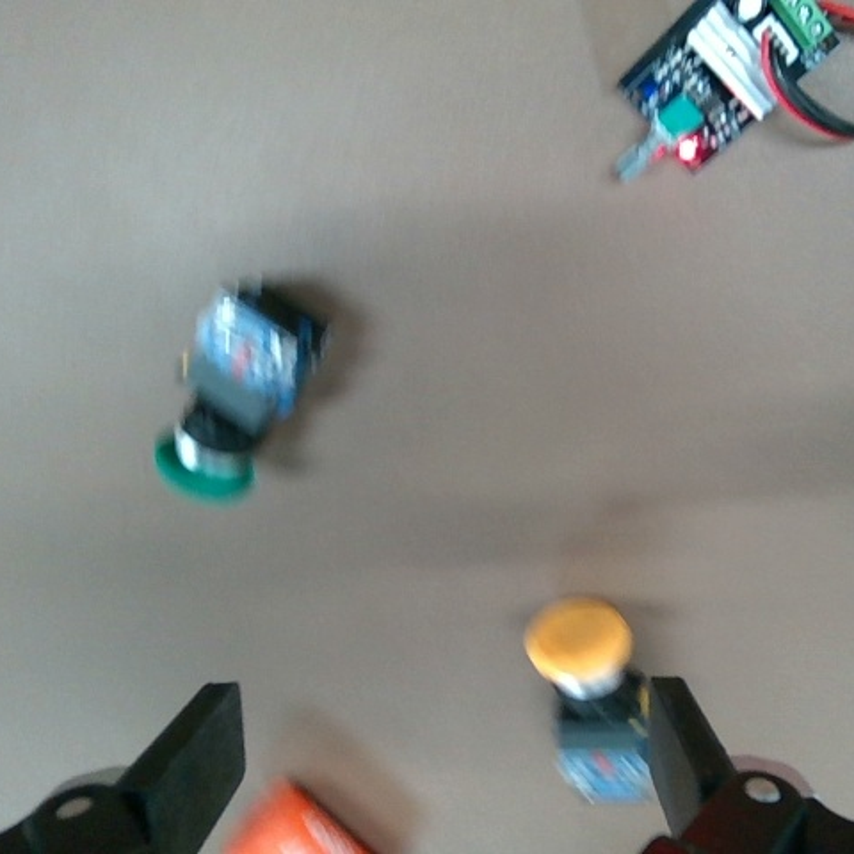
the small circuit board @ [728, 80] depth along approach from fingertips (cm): 3.9
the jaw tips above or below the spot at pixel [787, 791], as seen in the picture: above
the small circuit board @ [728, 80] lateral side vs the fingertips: right
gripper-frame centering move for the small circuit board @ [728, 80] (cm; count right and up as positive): [7.5, 15.7]
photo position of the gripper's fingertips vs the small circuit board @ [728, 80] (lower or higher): lower
